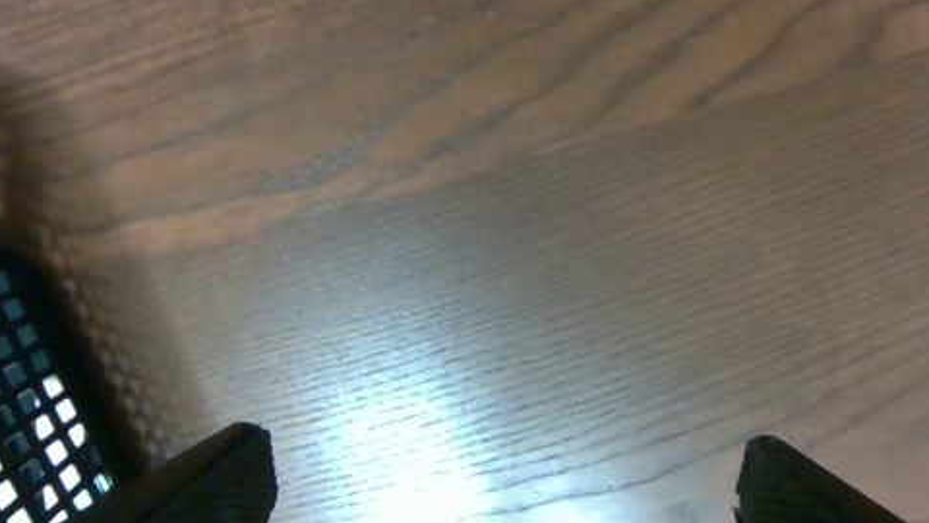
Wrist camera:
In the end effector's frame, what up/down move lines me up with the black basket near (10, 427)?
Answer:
Shift 92 mm down.
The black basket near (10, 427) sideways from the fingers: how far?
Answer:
My estimate is 192 mm to the left.
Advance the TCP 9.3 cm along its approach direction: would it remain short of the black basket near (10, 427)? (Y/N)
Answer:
Y
